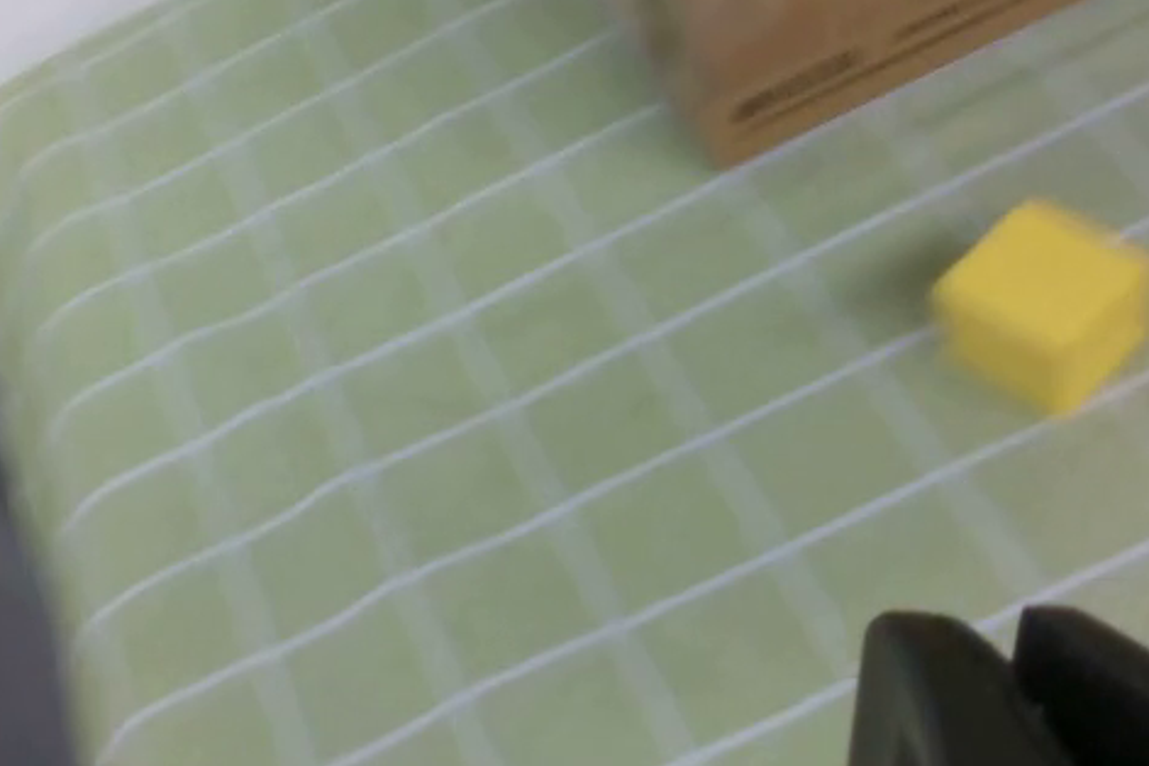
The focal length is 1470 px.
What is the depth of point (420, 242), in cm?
49.9
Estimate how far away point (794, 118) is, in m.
0.459
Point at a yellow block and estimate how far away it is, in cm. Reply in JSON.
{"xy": [1047, 306], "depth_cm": 37.2}
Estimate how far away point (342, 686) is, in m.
0.419
